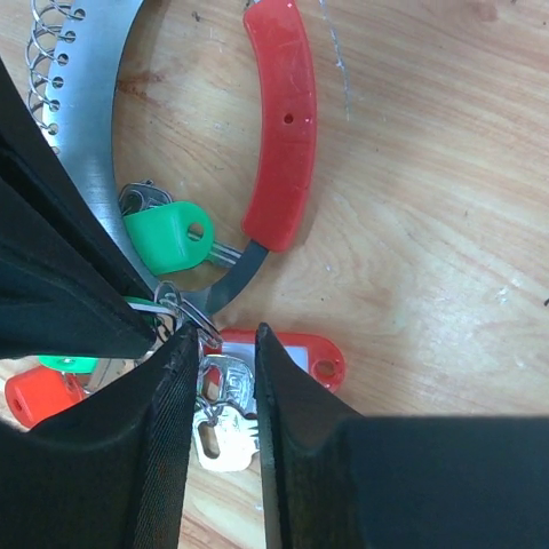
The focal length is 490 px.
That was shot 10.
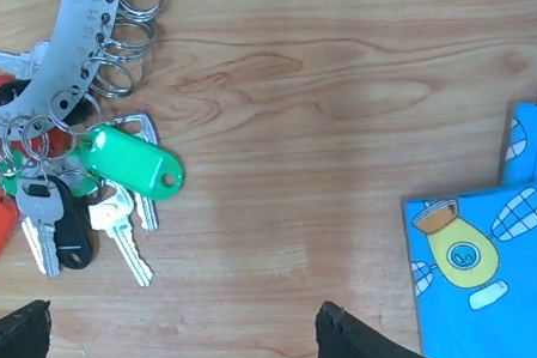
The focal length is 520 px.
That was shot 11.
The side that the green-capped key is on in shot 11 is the left.
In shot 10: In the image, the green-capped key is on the left.
